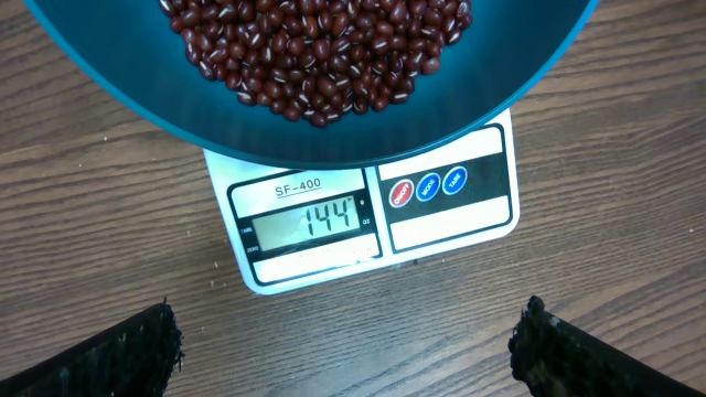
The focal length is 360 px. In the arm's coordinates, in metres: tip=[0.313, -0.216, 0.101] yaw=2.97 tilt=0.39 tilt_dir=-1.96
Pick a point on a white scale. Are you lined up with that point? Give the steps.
White scale: pixel (324, 225)
Where the gripper would land: (336, 249)
Error right in the picture ≈ -0.006 m
Error up in the picture ≈ 0.012 m
Picture right, in the arm's axes = (cos(yaw), sin(yaw)) = (cos(2.97), sin(2.97)) = (-0.985, 0.171)
Picture up, in the arm's axes = (-sin(yaw), cos(yaw)) = (-0.171, -0.985)
Move = error right * picture right + error up * picture up = -0.006 * (-0.985, 0.171) + 0.012 * (-0.171, -0.985) = (0.004, -0.013) m
Goal = tip + move = (0.313, -0.216) + (0.004, -0.013) = (0.317, -0.229) m
Length of the move = sqrt(0.004^2 + (-0.013)^2) = 0.014 m
Lined up (within 0.02 m)? 0.014 < 0.02, so yes
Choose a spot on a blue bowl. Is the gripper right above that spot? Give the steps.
Blue bowl: pixel (114, 34)
Where the gripper would land: (336, 249)
Error right in the picture ≈ -0.072 m
Error up in the picture ≈ 0.082 m
Picture right, in the arm's axes = (cos(yaw), sin(yaw)) = (cos(2.97), sin(2.97)) = (-0.985, 0.171)
Picture up, in the arm's axes = (-sin(yaw), cos(yaw)) = (-0.171, -0.985)
Move = error right * picture right + error up * picture up = -0.072 * (-0.985, 0.171) + 0.082 * (-0.171, -0.985) = (0.057, -0.093) m
Goal = tip + move = (0.313, -0.216) + (0.057, -0.093) = (0.370, -0.309) m
Length of the move = sqrt(0.057^2 + (-0.093)^2) = 0.109 m
Lined up (within 0.02 m)? 0.109 >= 0.02, so no
